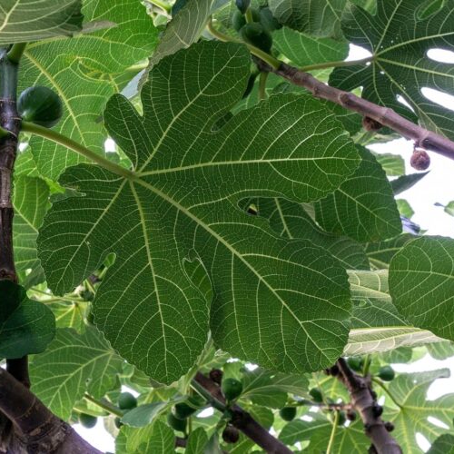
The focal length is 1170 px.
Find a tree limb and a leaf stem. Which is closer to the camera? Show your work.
Tree limb: at (383, 117), depth ~ 86.8 cm
Leaf stem: at (77, 149), depth ~ 77.7 cm
Comparison: 77.7 < 86.8
Answer: leaf stem
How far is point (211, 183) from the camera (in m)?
0.78
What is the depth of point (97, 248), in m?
0.80
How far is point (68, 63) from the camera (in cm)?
93.4
